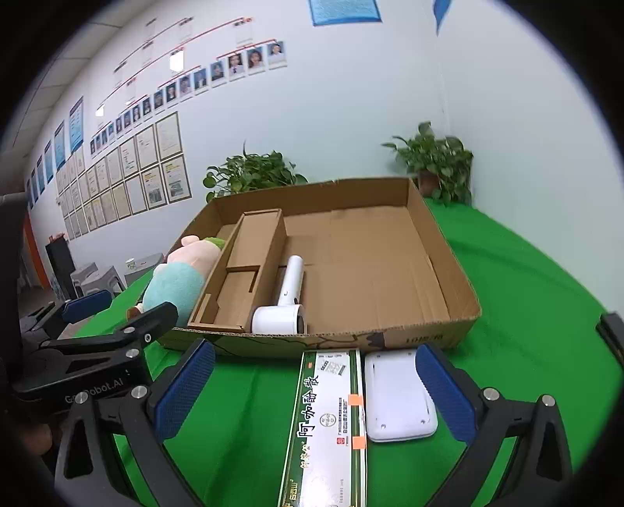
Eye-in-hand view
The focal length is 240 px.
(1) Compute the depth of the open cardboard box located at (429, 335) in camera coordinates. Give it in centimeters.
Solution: 22.2cm.
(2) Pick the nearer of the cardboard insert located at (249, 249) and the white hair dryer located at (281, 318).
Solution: The white hair dryer.
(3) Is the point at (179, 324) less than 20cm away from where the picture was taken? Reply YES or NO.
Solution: NO.
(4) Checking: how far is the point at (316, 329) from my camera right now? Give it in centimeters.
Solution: 30.5cm.
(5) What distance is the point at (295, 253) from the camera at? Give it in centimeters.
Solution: 43.0cm.
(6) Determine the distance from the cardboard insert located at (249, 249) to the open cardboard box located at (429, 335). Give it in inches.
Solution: 11.4in.
